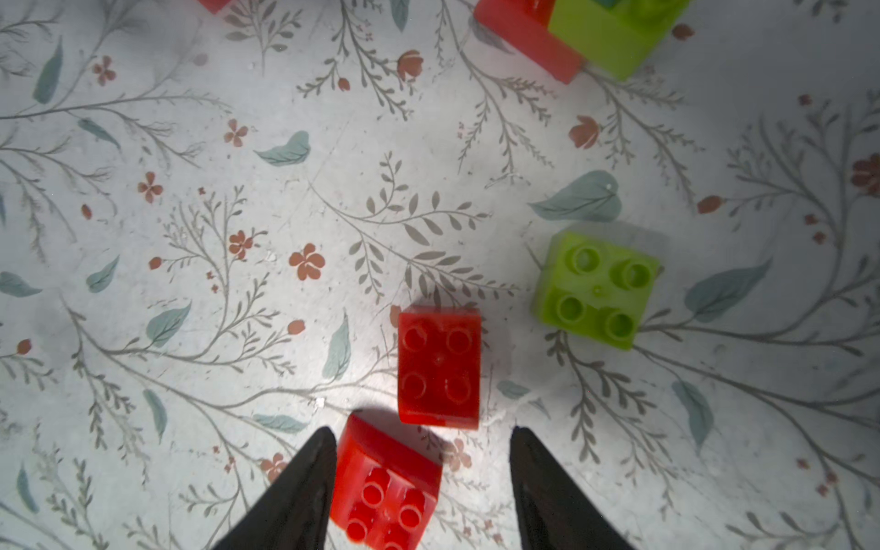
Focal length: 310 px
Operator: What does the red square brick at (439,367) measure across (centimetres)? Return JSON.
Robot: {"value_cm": 3.1}
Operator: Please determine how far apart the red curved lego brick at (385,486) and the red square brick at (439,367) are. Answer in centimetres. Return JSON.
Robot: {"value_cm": 4.9}
